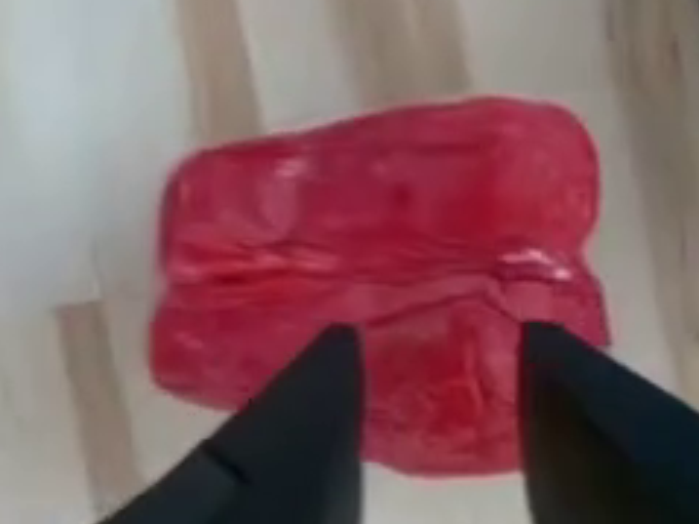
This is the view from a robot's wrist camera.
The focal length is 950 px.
the camera and pixel 475,54 more than 80 millimetres apart? Answer yes or no.
yes
Farther one, pixel 314,267 or pixel 329,513?
pixel 314,267
Need depth of pixel 124,300 from the camera.
177 millimetres
